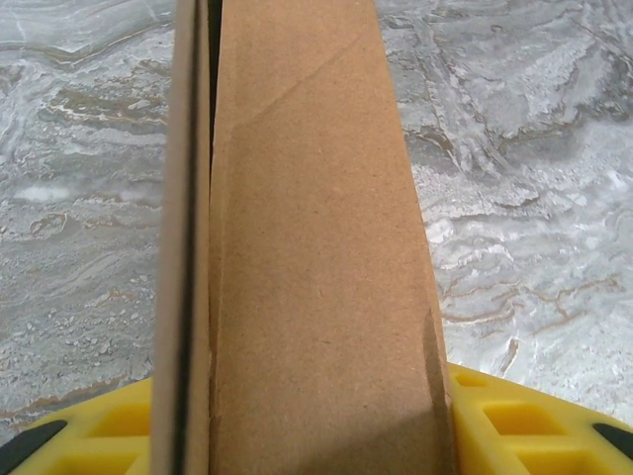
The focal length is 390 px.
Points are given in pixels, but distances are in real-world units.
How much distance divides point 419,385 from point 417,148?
26.7cm

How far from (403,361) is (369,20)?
3.74 inches

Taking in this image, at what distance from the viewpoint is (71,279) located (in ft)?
0.770

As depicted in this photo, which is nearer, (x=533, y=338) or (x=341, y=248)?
(x=341, y=248)

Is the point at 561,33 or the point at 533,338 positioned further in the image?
the point at 561,33

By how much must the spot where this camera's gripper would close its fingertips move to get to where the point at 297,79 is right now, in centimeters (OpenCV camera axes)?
(-0.7, -7.5, 0.4)

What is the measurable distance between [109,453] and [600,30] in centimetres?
55.3

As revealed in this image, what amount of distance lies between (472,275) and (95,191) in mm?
264

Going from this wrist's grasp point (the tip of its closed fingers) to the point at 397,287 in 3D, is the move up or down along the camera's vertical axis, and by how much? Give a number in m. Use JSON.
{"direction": "up", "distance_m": 0.025}

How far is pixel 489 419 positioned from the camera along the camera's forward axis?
0.064 m

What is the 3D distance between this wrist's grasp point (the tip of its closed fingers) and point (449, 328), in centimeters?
17.4

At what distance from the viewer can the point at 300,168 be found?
0.282 ft

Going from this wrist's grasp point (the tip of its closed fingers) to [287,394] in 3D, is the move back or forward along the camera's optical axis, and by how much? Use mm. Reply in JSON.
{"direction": "back", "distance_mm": 26}

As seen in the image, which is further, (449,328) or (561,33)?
(561,33)

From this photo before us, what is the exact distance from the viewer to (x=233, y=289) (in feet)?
0.241

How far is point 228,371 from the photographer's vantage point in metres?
0.067

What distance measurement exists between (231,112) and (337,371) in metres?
0.061

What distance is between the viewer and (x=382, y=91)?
10.0 centimetres

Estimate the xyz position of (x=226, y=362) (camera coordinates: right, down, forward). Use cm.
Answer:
(-1.7, 2.2, 6.8)

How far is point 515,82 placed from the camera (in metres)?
0.362

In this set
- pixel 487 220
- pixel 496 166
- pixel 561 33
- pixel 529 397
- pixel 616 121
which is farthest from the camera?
pixel 561 33

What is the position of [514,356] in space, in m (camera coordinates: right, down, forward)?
(0.121, 0.074, 0.242)

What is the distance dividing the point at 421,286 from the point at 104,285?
0.220 metres

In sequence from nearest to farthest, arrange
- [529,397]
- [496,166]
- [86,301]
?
[529,397] < [86,301] < [496,166]

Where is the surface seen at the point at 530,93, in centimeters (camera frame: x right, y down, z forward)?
(19.4, -13.4, 35.6)

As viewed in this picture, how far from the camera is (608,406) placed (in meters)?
0.234

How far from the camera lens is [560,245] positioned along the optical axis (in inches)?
11.15
